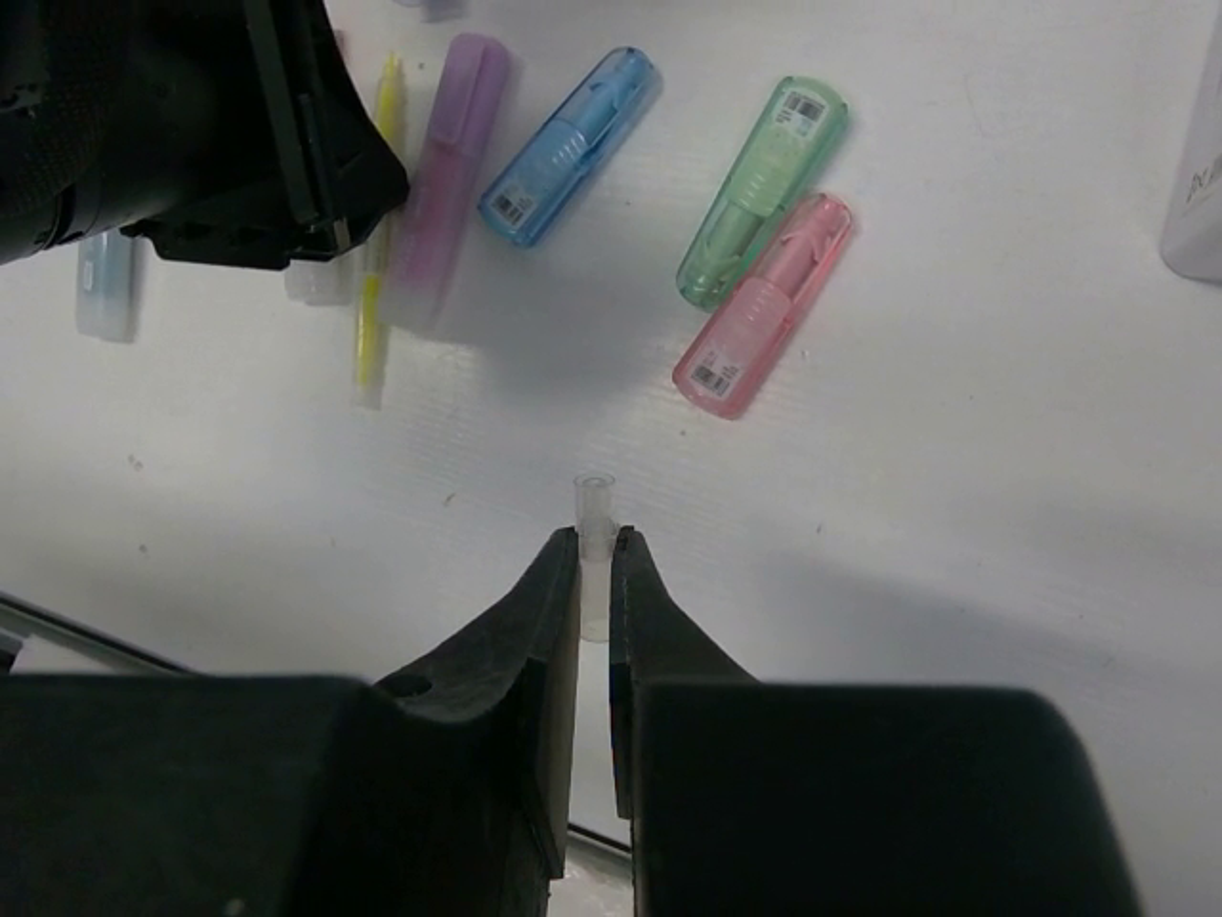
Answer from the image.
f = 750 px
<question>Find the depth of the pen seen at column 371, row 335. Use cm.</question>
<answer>Approximately 31.2 cm</answer>
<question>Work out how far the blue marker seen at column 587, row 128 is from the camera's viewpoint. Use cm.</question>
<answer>Approximately 27.5 cm</answer>
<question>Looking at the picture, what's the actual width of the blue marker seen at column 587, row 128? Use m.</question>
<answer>Approximately 0.025 m</answer>
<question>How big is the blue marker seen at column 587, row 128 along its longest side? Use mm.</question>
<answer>Approximately 84 mm</answer>
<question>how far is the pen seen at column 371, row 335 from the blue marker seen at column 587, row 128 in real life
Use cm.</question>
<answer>Approximately 12.1 cm</answer>
